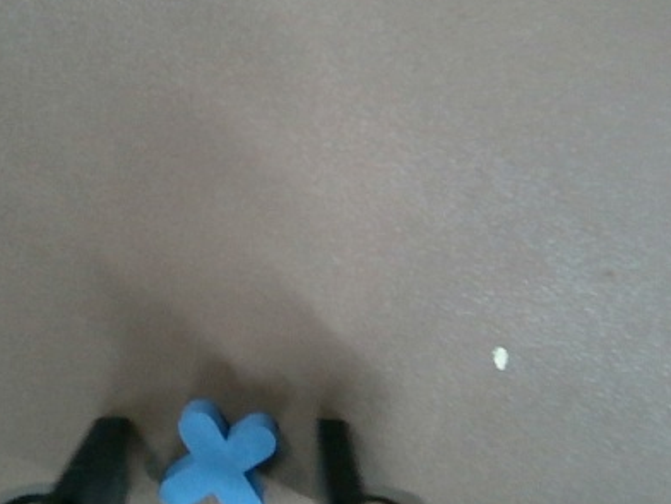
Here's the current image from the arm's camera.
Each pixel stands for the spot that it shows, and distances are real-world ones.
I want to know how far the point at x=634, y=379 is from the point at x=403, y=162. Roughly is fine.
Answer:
7 centimetres
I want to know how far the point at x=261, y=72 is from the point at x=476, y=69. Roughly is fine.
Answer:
5 centimetres
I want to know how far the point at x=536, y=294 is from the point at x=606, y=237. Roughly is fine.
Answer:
2 centimetres
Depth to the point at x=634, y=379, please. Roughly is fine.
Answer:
16 centimetres
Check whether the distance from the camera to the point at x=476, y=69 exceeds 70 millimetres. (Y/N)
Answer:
Y
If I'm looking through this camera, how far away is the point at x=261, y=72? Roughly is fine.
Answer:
14 centimetres
